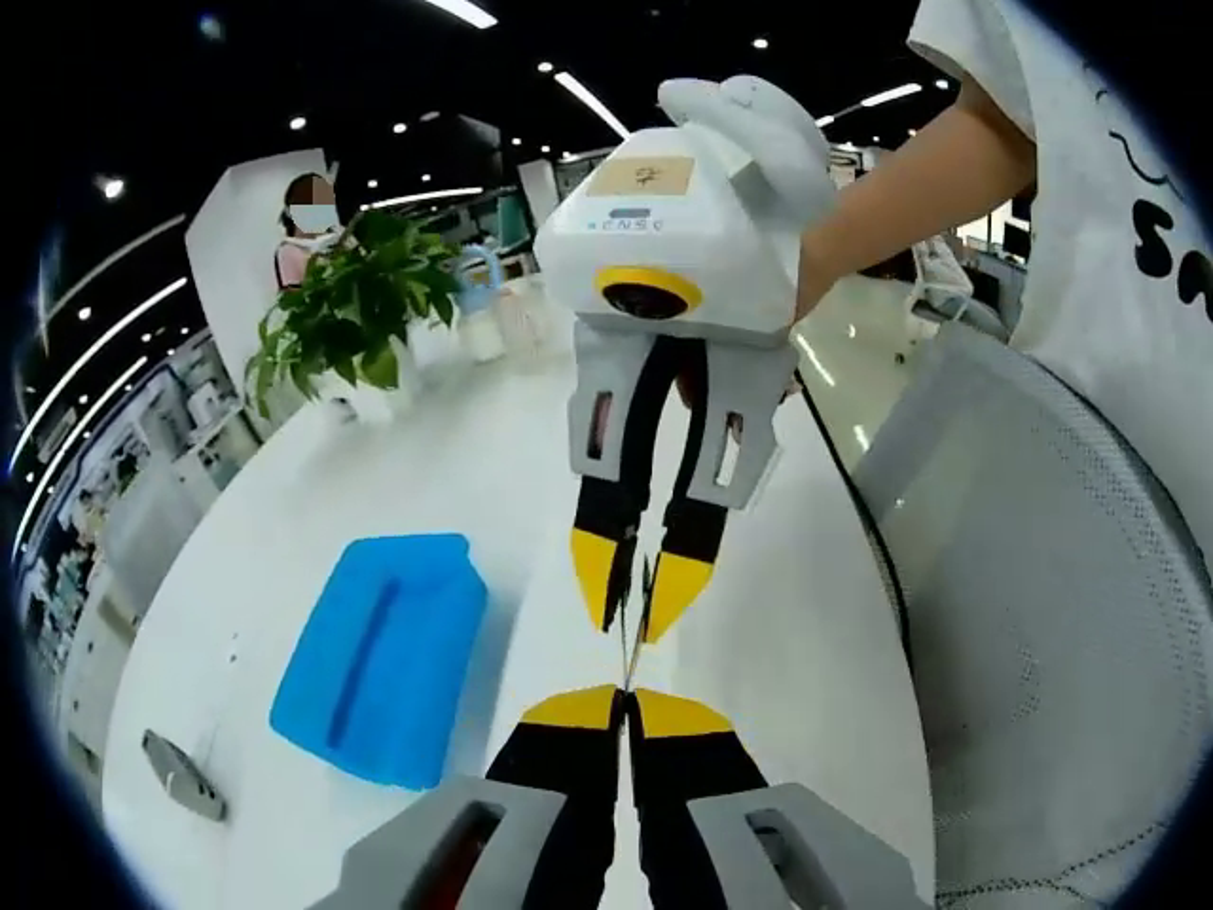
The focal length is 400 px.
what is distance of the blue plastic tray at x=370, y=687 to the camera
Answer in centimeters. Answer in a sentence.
It's 21.7 cm away.

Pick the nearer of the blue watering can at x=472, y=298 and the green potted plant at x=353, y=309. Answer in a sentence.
That's the green potted plant.

